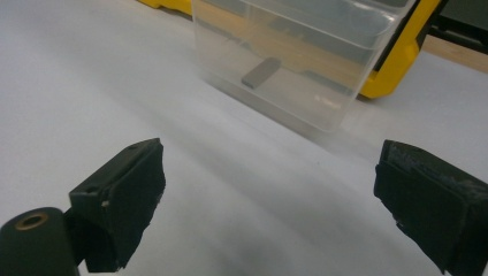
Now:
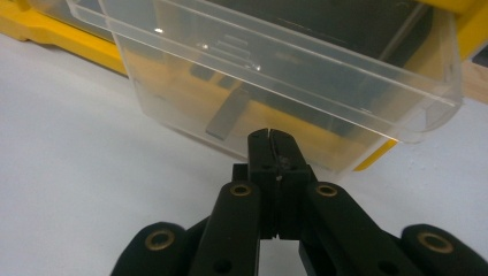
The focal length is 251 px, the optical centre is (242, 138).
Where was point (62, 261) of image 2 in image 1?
[176, 114]
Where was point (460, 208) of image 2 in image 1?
[477, 143]
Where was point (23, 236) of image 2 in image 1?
[155, 99]
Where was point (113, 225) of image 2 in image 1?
[208, 104]
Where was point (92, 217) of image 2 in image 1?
[195, 98]
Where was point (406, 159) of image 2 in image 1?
[431, 106]
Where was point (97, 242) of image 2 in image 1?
[197, 109]
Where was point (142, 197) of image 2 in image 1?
[227, 93]
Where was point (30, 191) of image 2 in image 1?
[158, 79]
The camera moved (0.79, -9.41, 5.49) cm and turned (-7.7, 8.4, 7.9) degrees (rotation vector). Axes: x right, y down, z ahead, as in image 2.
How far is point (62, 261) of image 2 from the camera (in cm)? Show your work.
Same point in image 1: (176, 114)
Lens distortion: small
With the camera's turn undone = (176, 114) rotated by (7.7, -8.4, -7.9) degrees = (128, 90)
Disparity in y = 90 - 261 = -171 px
Pixels from centre = 90 - 138 = -48 px
Depth = (focal length * move down - pixels from centre * move ahead) / disparity = (251 * (-9.41) - (-48) * 5.49) / (-171) = (-2361.91 - (-263.52)) / (-171) = -2098.39 / (-171) = 12.3 cm
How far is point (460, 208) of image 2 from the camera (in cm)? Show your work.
Same point in image 1: (477, 143)
Lens distortion: small
With the camera's turn undone = (477, 143) rotated by (7.7, -8.4, -7.9) degrees = (415, 84)
Disparity in y = 84 - 208 = -124 px
Pixels from centre = 84 - 138 = -54 px
Depth = (focal length * move down - pixels from centre * move ahead) / disparity = (251 * (-9.41) - (-54) * 5.49) / (-124) = (-2361.91 - (-296.46)) / (-124) = -2065.45 / (-124) = 16.7 cm
